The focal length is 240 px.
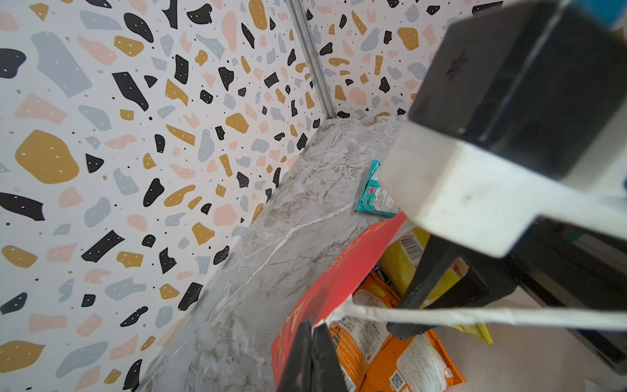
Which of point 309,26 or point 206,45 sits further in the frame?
point 309,26

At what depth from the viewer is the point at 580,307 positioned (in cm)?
8.3

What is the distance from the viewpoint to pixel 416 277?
0.448ft

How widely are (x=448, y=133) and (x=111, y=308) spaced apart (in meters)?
0.541

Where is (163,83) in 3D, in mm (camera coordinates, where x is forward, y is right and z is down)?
(424, -264, -185)

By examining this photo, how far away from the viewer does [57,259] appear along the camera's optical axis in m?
0.341

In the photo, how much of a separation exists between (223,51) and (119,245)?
1.315 feet

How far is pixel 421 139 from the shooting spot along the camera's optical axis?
6.4 centimetres

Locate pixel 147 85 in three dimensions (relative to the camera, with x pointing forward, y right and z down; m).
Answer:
(0.405, -0.280, -0.174)

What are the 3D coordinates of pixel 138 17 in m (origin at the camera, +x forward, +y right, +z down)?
(0.384, -0.277, -0.266)

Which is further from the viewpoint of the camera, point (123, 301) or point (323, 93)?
point (323, 93)

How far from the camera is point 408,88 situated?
25.63 inches

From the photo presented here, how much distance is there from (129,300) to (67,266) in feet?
0.359

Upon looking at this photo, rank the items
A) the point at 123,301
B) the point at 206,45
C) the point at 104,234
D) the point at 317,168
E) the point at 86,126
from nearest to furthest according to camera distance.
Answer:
the point at 86,126 → the point at 104,234 → the point at 123,301 → the point at 206,45 → the point at 317,168

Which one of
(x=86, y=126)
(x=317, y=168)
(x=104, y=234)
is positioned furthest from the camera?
(x=317, y=168)

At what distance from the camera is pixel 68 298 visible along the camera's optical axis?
354mm

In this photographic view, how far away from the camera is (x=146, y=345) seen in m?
0.450

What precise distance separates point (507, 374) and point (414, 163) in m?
0.347

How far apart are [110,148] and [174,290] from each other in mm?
274

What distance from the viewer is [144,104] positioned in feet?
1.329

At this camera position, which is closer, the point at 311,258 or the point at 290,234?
the point at 311,258

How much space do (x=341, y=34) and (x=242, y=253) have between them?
59.1 centimetres

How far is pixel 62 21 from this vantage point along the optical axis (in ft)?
1.050
